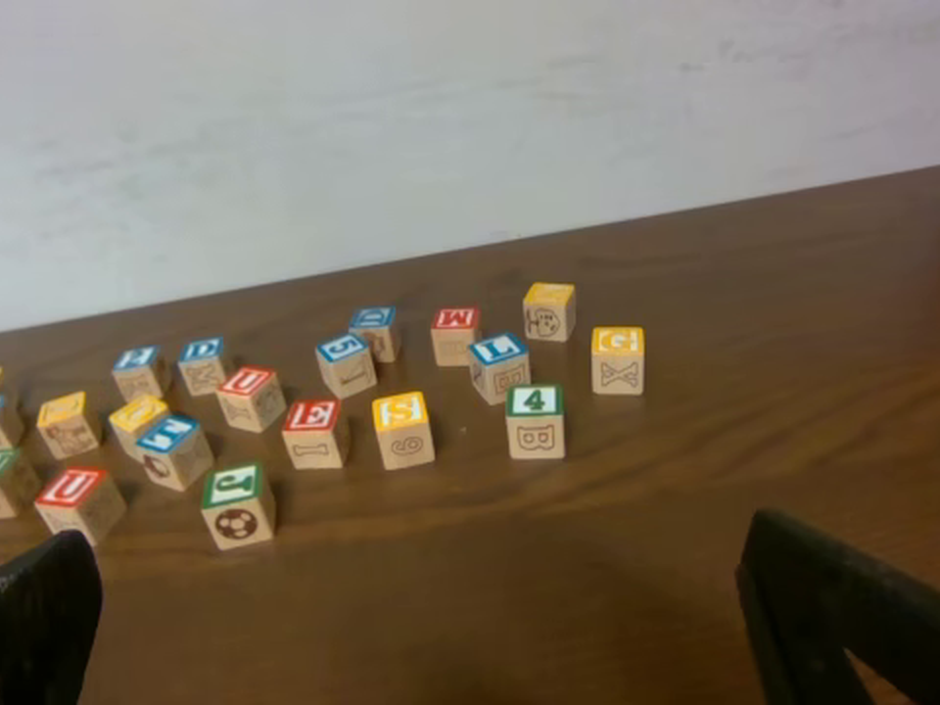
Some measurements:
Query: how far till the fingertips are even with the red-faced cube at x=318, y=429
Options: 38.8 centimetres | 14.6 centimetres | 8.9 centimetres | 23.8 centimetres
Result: 23.8 centimetres
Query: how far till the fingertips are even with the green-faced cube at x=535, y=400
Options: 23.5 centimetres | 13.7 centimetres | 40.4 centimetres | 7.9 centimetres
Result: 23.5 centimetres
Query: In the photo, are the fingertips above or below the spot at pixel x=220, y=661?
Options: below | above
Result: above
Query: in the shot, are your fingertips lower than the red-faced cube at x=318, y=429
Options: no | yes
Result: yes
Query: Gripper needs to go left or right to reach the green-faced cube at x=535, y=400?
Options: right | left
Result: right
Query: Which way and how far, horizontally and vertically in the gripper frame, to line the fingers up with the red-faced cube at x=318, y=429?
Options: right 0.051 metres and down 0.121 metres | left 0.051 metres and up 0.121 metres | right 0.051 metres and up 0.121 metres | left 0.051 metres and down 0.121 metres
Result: left 0.051 metres and down 0.121 metres
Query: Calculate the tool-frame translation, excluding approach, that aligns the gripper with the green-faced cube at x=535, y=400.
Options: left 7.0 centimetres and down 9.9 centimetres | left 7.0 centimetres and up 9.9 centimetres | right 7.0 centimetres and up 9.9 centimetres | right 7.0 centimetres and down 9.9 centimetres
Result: right 7.0 centimetres and down 9.9 centimetres
